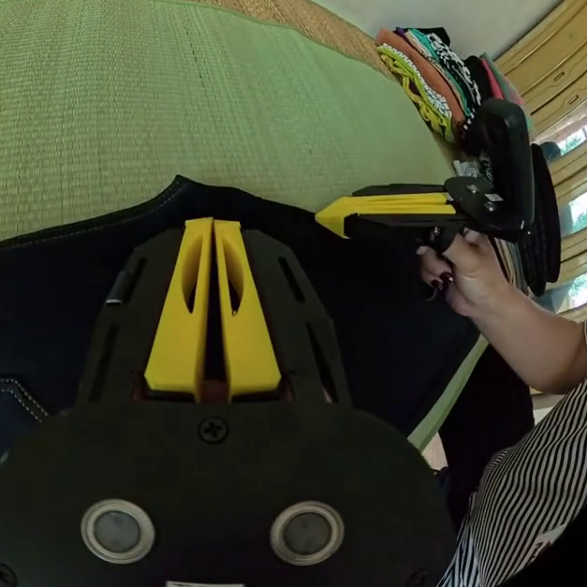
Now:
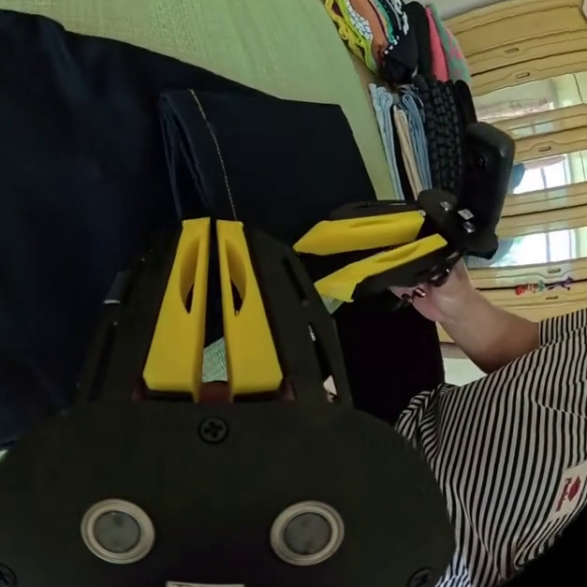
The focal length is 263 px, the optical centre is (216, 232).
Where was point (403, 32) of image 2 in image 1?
[477, 103]
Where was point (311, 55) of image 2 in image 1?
[414, 158]
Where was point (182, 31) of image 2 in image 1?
[336, 177]
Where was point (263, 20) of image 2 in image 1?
[378, 135]
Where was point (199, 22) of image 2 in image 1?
[344, 162]
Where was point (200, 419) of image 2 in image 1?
on the gripper
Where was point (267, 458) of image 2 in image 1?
on the gripper
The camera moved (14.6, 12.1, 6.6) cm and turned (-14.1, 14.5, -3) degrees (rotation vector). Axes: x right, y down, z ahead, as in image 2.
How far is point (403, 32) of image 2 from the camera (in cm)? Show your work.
Match in image 1: (477, 103)
Lens distortion: too large to triangulate
Depth ≈ 59.4 cm
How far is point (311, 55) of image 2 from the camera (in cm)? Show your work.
Match in image 1: (414, 158)
Lens distortion: too large to triangulate
Depth ≈ 53.5 cm
